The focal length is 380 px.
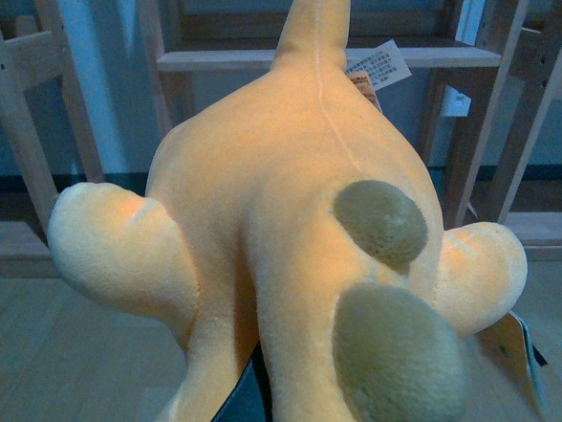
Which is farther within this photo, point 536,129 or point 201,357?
point 536,129

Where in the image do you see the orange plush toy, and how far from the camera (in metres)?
[282,233], 0.076 metres

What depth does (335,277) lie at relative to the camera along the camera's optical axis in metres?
0.06

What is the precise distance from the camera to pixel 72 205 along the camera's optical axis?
0.392 feet

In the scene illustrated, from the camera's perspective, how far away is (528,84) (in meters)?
0.73

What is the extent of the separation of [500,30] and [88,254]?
32.19 inches

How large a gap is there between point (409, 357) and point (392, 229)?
21 millimetres

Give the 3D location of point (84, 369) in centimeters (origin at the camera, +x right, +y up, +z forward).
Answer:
(-37.3, -30.1, 70.2)

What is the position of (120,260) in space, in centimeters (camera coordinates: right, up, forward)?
(-4.8, -1.5, 11.3)

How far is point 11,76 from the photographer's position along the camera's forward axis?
2.221ft

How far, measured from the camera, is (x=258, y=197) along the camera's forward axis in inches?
3.76

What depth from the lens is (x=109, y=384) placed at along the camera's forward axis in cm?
67.7

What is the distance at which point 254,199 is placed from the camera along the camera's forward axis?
0.318ft

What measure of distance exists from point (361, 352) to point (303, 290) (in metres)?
0.01

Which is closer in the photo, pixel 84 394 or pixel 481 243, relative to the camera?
pixel 481 243

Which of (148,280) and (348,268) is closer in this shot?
(348,268)

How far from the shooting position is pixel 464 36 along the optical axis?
841 millimetres
